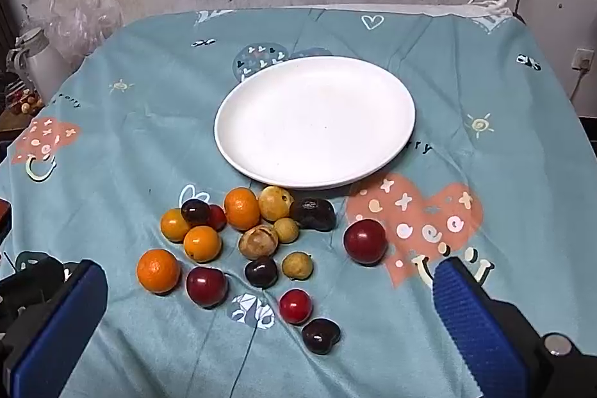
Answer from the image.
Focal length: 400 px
From the camera's point of view, does the small dark purple-red fruit located at x=364, y=240 need to move closer or farther to get to the white kettle?
(a) closer
(b) farther
Answer: b
Image-space vertical direction of the small dark purple-red fruit located at x=364, y=240 relative to the white plate located at x=314, y=121: up or down?
(a) down
(b) up
Answer: a
To end up at the white plate located at x=314, y=121, should the white kettle be nudged left or right?
(a) left
(b) right
Answer: b
To bring the white kettle to the small dark purple-red fruit located at x=364, y=240, should the robot move it toward the left or the right side of the image?
(a) right
(b) left
Answer: a
